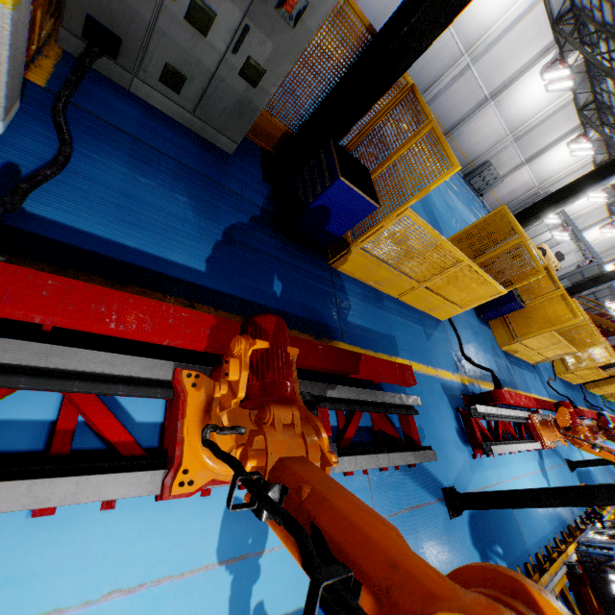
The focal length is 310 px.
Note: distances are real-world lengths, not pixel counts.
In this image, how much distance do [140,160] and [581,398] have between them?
23.1 metres

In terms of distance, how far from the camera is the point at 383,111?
4969mm

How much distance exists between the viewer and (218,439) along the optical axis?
1.81 meters

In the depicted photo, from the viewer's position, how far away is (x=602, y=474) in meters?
12.1

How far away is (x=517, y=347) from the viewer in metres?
10.2

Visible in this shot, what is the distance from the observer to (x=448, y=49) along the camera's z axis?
1830 centimetres

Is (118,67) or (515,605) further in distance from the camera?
(118,67)

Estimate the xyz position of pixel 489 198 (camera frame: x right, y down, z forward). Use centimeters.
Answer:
(1732, -1037, 2925)

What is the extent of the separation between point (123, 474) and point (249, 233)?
3.00 m

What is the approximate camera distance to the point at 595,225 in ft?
113

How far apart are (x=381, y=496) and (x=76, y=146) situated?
4.84 metres

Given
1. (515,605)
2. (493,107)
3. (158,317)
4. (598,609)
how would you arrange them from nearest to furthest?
(515,605)
(158,317)
(598,609)
(493,107)

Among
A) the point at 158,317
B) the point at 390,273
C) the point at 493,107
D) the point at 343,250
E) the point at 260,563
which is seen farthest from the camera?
the point at 493,107

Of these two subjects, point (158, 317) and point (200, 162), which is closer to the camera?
point (158, 317)

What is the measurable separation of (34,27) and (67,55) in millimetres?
489

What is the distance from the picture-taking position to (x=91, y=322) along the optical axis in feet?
5.85

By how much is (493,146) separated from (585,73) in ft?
20.0

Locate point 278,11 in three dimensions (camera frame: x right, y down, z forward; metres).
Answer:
(-0.30, -3.08, 3.19)

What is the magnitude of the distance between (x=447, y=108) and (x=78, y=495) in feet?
88.5

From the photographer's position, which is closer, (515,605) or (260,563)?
(515,605)

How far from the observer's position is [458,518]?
14.5 ft

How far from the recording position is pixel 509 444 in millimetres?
5922

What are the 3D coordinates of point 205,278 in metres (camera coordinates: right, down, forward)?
(-1.08, -0.31, 3.24)
